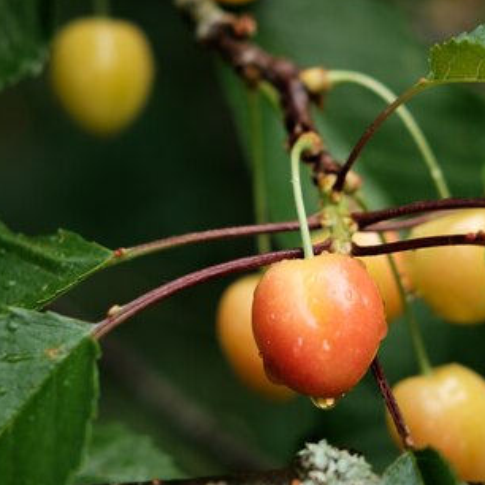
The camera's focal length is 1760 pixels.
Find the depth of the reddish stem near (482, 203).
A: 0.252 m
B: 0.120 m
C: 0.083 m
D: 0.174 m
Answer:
A
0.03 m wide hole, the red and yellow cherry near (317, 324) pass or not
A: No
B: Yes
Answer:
B
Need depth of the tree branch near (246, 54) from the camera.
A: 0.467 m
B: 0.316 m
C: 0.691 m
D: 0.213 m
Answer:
B
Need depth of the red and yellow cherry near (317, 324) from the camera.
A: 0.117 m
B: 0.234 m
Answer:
B
